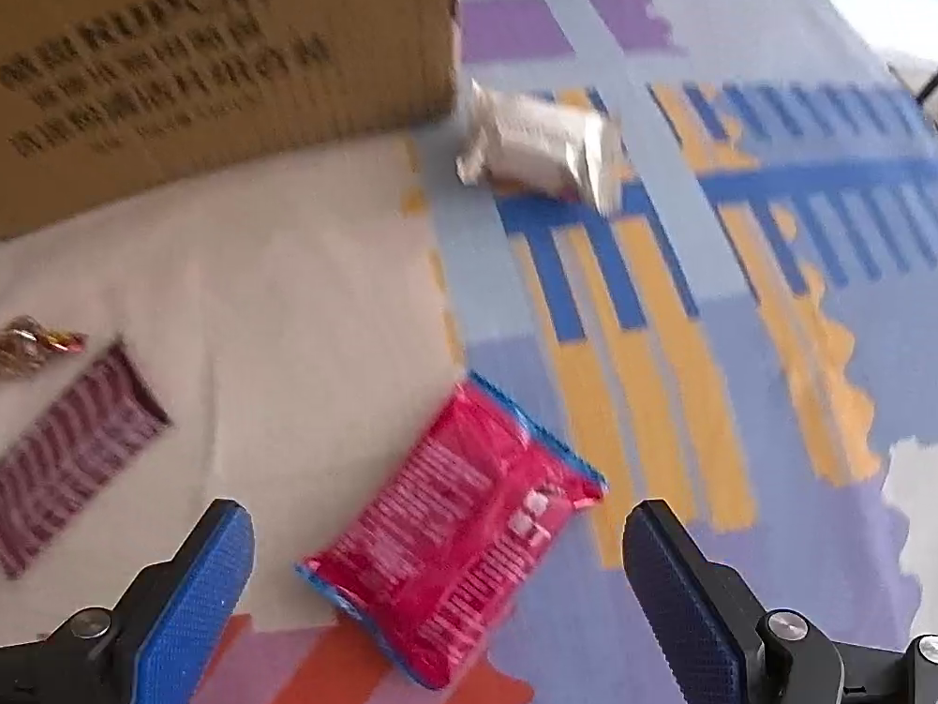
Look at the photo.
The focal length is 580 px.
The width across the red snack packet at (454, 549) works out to 4.8 cm.
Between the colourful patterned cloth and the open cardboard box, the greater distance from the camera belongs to the colourful patterned cloth.
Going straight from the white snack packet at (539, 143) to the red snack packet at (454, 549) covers 13.9 cm.
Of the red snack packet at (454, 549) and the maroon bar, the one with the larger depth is the maroon bar.
